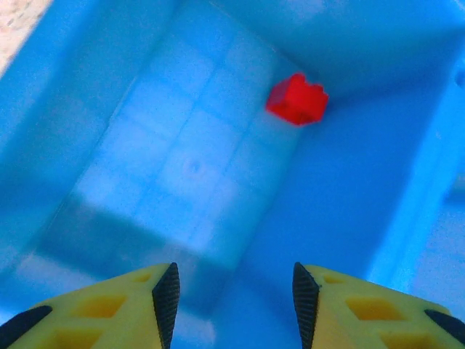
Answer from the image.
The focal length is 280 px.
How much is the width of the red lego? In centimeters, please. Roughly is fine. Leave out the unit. 4
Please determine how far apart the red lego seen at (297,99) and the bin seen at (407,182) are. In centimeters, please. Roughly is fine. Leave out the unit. 9
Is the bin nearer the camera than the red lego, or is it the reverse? bin
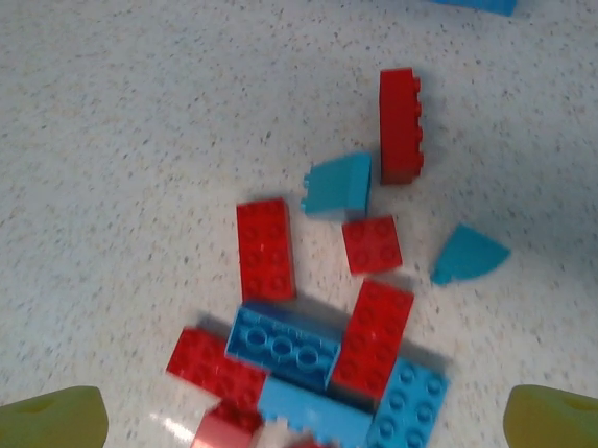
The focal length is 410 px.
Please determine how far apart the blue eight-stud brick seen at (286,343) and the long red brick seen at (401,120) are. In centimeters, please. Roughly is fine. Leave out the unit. 15
